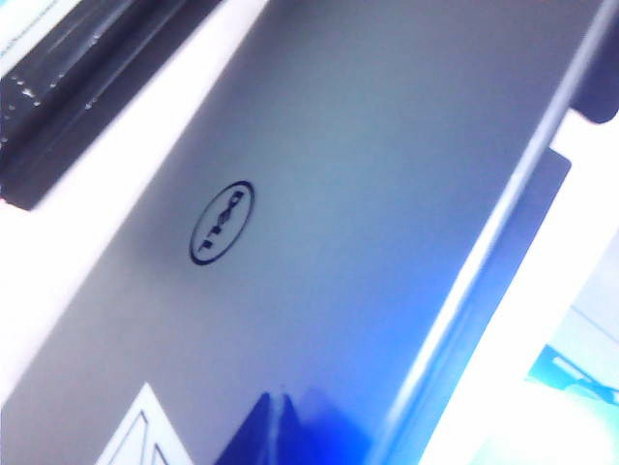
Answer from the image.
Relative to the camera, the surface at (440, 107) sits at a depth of 11.9 centimeters.
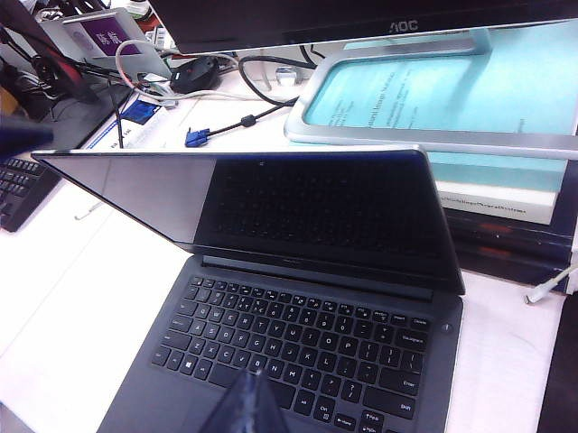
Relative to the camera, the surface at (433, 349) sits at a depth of 34.5 centimeters.
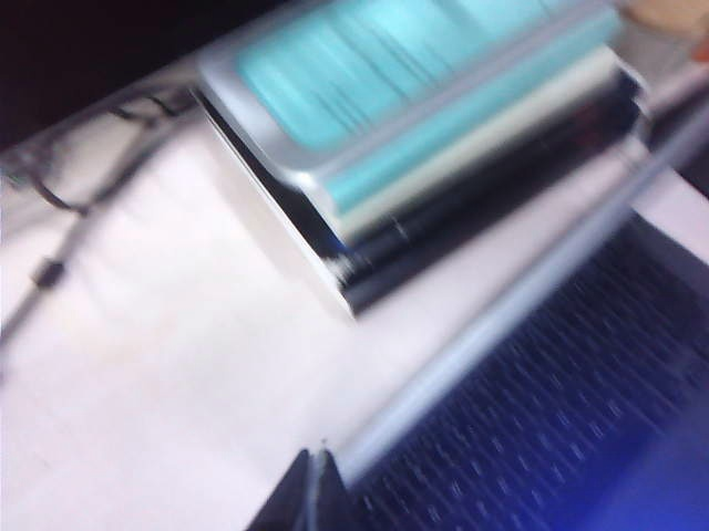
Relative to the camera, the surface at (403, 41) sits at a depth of 34.8 centimeters.
